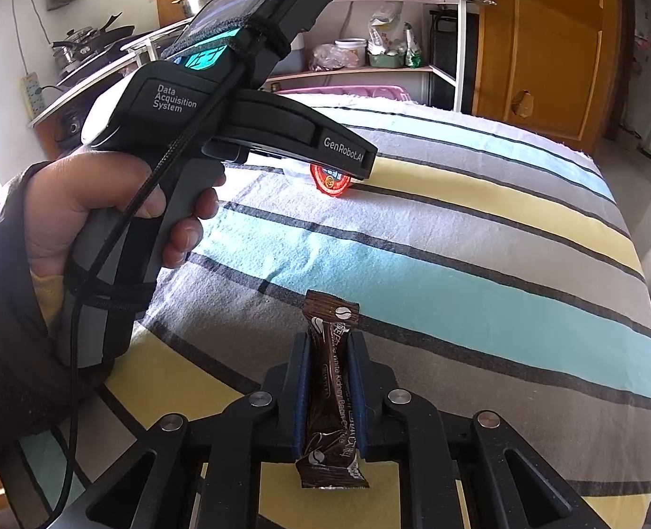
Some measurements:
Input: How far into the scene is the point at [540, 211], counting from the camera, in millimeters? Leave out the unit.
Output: 171
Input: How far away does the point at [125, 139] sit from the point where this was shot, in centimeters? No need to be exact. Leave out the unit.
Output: 7
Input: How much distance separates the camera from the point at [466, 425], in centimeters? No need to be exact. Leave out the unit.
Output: 7
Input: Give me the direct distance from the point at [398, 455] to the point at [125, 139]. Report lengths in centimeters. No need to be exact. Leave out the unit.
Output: 12
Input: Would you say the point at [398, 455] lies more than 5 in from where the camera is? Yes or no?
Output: no
